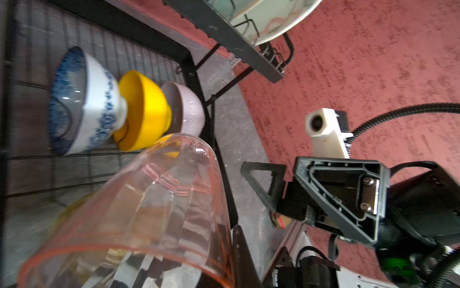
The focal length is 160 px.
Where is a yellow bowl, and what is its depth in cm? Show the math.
Position in the image: (147, 122)
Edge pixels: (139, 148), (147, 78)
Span in pixels = √((147 − 139)² + (148 − 78)²) = 70 px
Real span ≈ 9.2 cm
Distance from the camera = focal length × real span ÷ span in pixels = 160 × 9.2 ÷ 70 = 21.0 cm
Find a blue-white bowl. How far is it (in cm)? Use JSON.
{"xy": [88, 107], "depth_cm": 15.9}
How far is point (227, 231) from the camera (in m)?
0.071
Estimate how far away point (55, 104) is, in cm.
21.5
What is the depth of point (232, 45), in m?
0.163
